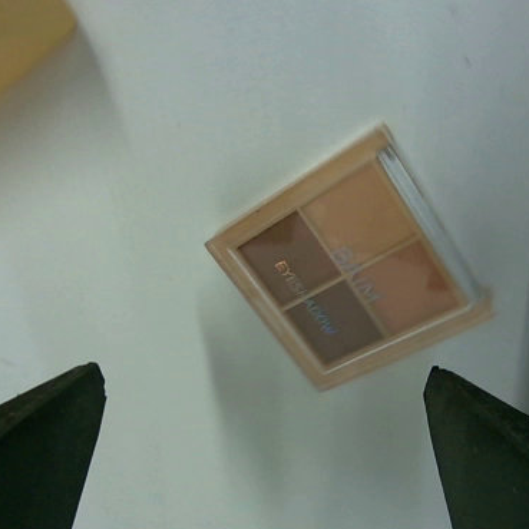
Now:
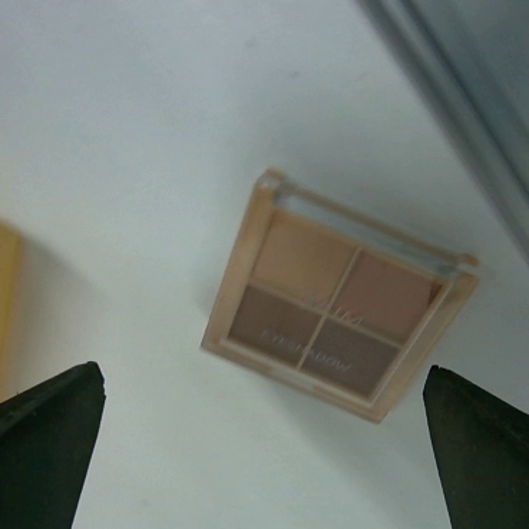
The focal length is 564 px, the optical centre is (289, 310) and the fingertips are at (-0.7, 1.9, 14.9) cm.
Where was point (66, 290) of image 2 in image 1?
[88, 110]
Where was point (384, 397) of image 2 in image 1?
[340, 372]
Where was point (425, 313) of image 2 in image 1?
[428, 319]
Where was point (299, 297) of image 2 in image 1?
[332, 249]
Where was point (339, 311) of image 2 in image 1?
[360, 281]
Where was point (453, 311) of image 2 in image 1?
[454, 330]
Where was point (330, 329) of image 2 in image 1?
[340, 291]
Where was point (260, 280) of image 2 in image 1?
[307, 215]
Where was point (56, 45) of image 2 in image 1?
out of view
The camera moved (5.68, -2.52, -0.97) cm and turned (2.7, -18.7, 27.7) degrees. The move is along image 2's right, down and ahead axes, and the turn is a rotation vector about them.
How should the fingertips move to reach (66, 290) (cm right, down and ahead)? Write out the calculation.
In image 1: (88, 110)
Lens distortion: small
Corrected for the turn = (88, 110) rotated by (-2.7, 18.7, -27.7) degrees = (218, 217)
Parallax in x = 218 - 66 = 152 px
Pixels from centre = 218 - 289 = -71 px
Depth = (focal length * move right - pixels from centre * move ahead) / parallax = (564 * 5.68 - (-71) * (-0.97)) / 152 = (3203.52 - 68.87) / 152 = 3134.65 / 152 = 20.6 cm
Right of the camera = (x - centre x) * depth / focal length = (66 - 289) * 20.6 / 564 = -8.1 cm
Down from the camera = (y - centre y) * depth / focal length = (290 - 310) * 20.6 / 564 = -0.7 cm
From the fingertips = (right, down, depth) - fingertips = (-8.1, -0.7, 20.6) - (-0.7, 1.9, 14.9) = (-7.4, -2.6, 5.7) cm
Between the fingers? no
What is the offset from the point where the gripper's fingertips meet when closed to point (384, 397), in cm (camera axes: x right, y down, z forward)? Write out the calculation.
In image 1: (340, 372)
Lens distortion: small
Corrected for the turn = (340, 372) rotated by (-2.7, 18.7, -27.7) degrees = (565, 324)
Parallax in x = 565 - 384 = 181 px
Pixels from centre = 565 - 289 = 276 px
Depth = (focal length * move right - pixels from centre * move ahead) / parallax = (564 * 5.68 - 276 * (-0.97)) / 181 = (3203.52 - (-267.72)) / 181 = 3471.24 / 181 = 19.2 cm
Right of the camera = (x - centre x) * depth / focal length = (384 - 289) * 19.2 / 564 = 3.2 cm
Down from the camera = (y - centre y) * depth / focal length = (397 - 310) * 19.2 / 564 = 3.0 cm
From the fingertips = (right, down, depth) - fingertips = (3.2, 3.0, 19.2) - (-0.7, 1.9, 14.9) = (3.9, 1.1, 4.3) cm
Between the fingers? no
